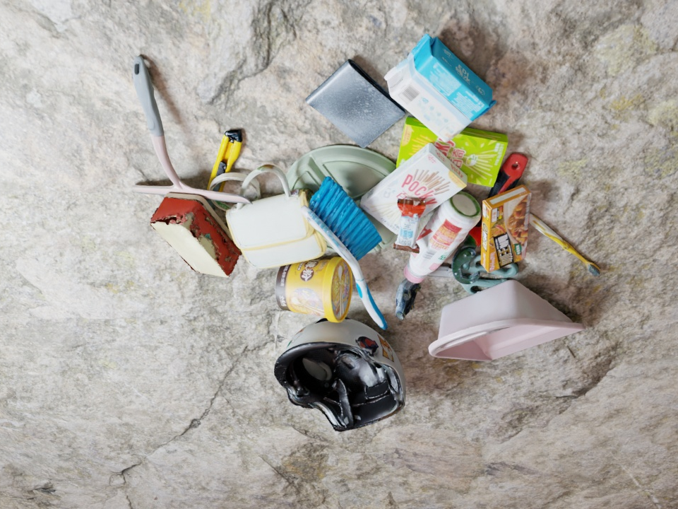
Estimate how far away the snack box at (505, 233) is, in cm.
105.8
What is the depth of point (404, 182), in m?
1.005
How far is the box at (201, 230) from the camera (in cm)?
112.6
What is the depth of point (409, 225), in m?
1.021
